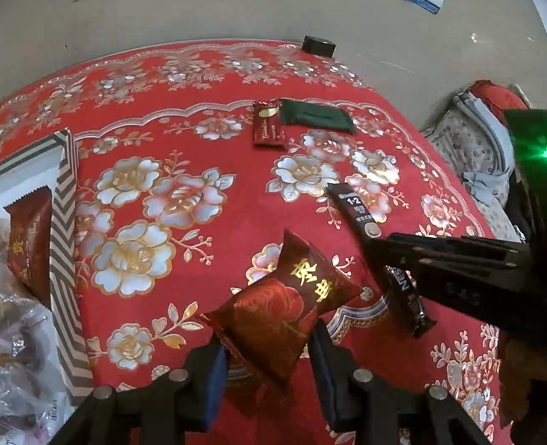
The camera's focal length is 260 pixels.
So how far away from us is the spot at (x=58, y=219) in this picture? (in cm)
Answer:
12.4 centimeters
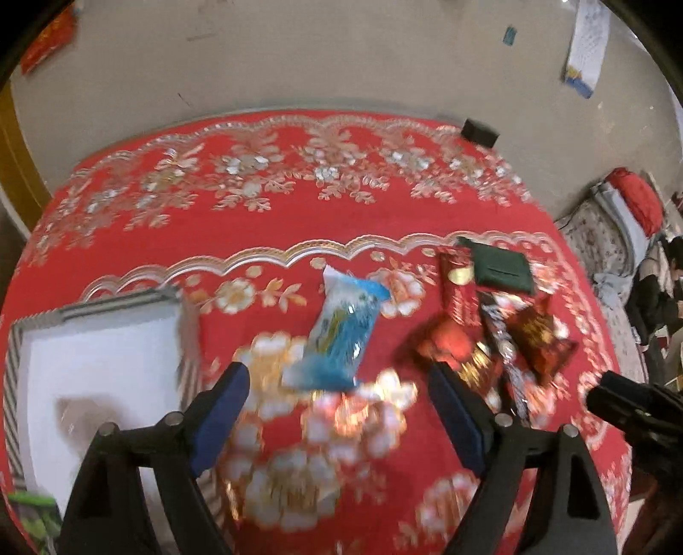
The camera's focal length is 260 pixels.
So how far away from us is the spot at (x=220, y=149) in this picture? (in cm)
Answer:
27.8 centimeters
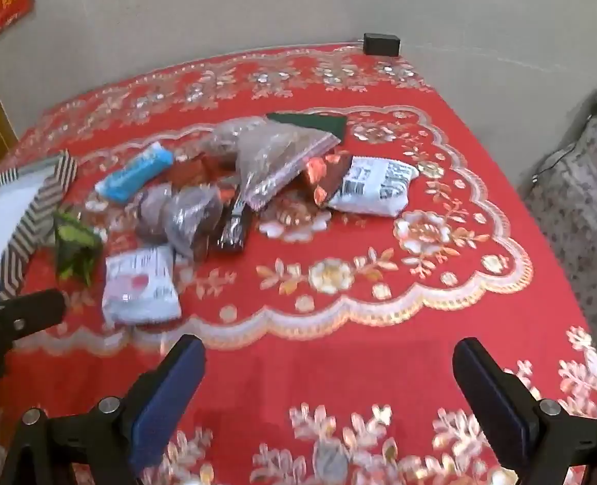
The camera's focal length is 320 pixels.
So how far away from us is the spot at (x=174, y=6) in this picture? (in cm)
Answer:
46.2 centimeters
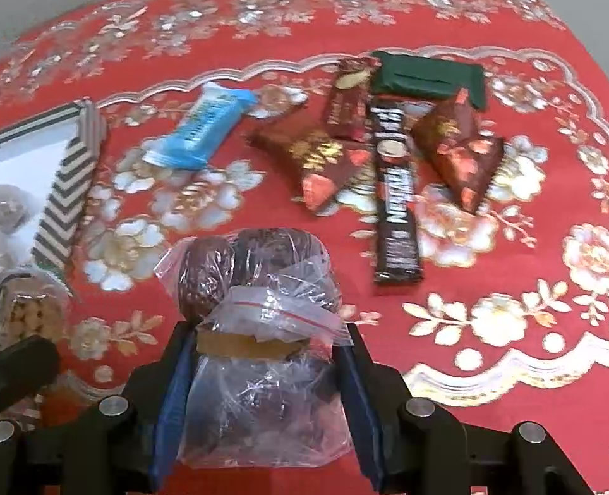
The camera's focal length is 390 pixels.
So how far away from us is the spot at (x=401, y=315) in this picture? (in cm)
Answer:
19.6 centimeters
